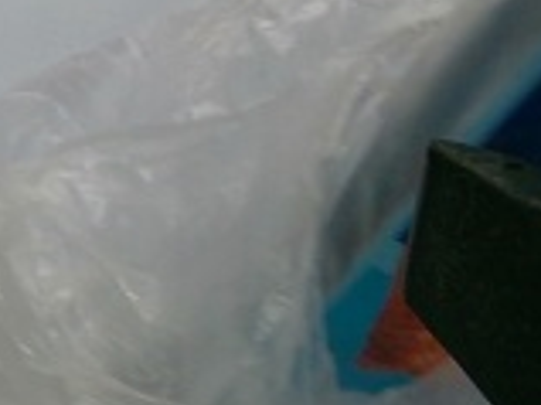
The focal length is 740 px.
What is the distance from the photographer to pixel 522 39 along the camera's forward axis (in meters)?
0.138

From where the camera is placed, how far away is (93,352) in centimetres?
19.9

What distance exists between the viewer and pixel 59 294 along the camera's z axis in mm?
203

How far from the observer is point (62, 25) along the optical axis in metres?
0.286

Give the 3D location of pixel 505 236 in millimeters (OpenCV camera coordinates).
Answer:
(26, 4, 95)

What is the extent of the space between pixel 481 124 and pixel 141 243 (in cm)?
11.7

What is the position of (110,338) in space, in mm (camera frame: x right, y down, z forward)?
(-45, 38, 203)

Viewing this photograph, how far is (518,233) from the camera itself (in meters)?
0.093

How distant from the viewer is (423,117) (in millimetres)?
152

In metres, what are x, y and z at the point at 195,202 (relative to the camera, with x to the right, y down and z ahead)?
(-0.024, 0.000, 0.235)

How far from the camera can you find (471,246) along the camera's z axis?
10.1 cm

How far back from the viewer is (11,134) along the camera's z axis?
23.2 centimetres

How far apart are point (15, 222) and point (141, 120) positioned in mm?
66

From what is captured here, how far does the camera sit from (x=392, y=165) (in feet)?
0.510
